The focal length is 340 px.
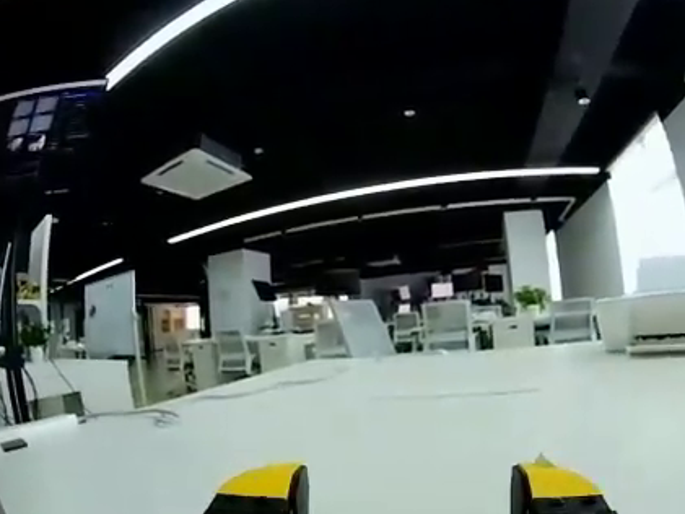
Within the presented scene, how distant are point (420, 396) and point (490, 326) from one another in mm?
2728

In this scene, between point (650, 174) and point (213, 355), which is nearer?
point (650, 174)

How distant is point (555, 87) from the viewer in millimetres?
2320

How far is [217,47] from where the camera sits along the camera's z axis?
2.017 meters

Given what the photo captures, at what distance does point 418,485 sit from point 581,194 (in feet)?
19.072

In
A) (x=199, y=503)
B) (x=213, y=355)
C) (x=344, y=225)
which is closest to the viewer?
(x=199, y=503)

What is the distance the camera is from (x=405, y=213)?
5.671 m

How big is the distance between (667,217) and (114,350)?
5024mm

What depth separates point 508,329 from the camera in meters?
2.805

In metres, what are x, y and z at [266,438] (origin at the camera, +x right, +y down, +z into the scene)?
(-0.110, 0.231, 0.400)

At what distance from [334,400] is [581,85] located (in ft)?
10.400

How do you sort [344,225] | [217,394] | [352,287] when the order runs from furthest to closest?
[344,225] → [352,287] → [217,394]

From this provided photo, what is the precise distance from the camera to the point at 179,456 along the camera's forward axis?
0.329 m

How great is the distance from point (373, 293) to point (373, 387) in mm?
5002

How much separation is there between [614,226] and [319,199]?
3.993 m

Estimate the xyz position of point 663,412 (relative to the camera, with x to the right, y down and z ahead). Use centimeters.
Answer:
(37.0, 17.0, 23.6)

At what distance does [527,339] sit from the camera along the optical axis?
8.962 feet

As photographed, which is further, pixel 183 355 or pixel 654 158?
pixel 183 355

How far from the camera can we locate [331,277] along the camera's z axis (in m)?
4.649

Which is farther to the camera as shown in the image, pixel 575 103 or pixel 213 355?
pixel 213 355

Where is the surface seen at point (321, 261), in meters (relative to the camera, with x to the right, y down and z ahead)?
(-0.371, 0.066, 6.016)

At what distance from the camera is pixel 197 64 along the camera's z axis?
2.131m

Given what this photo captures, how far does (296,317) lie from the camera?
550.5 cm
